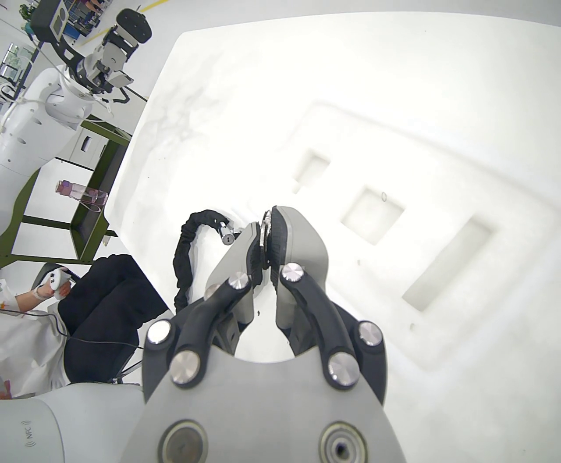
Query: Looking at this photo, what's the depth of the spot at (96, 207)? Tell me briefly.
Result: Around 39.1 inches.
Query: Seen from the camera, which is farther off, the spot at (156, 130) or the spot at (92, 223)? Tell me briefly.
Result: The spot at (92, 223) is further away.
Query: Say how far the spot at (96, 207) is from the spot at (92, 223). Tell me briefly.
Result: About 3.2 inches.
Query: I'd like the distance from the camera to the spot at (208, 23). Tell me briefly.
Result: 68.0 inches.
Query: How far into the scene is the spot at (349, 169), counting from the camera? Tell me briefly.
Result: 10.3 inches from the camera.
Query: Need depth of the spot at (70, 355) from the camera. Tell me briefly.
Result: 25.0 inches.
